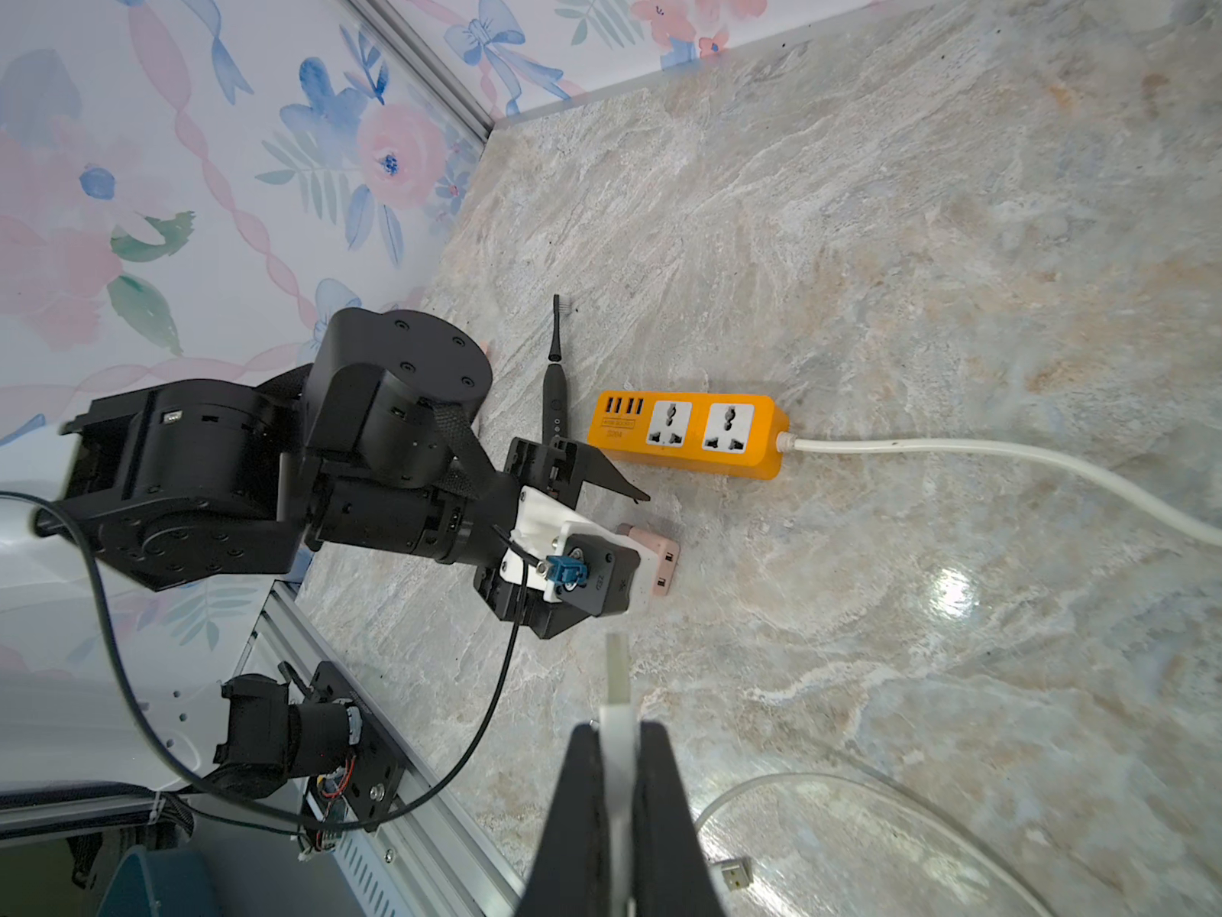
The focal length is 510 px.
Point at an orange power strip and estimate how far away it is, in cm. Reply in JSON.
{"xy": [690, 431], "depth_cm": 38.0}
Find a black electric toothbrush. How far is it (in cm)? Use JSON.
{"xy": [553, 403], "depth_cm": 49.1}
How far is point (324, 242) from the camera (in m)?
0.709
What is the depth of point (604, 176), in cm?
58.5
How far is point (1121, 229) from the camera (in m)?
0.293
